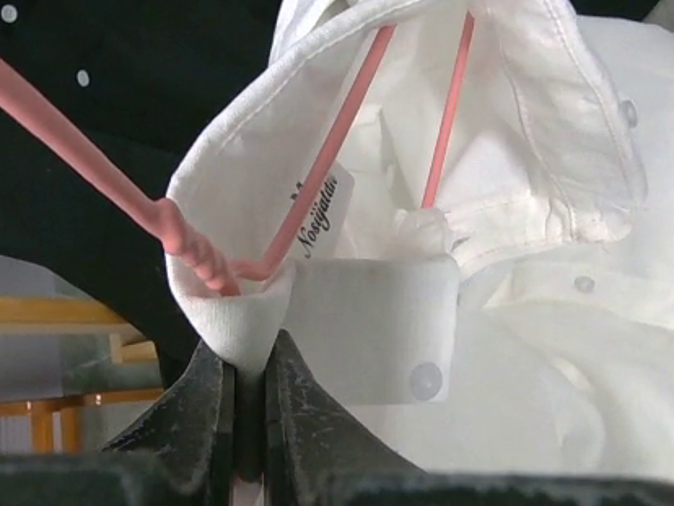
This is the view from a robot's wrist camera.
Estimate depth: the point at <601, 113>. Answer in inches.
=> 8.4 in
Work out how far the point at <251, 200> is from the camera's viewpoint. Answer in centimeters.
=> 14.9 cm
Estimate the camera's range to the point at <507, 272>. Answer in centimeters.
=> 42.7 cm
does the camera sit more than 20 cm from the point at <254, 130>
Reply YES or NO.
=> NO
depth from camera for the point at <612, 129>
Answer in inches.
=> 8.7 in
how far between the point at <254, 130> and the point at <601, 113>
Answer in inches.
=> 5.0 in
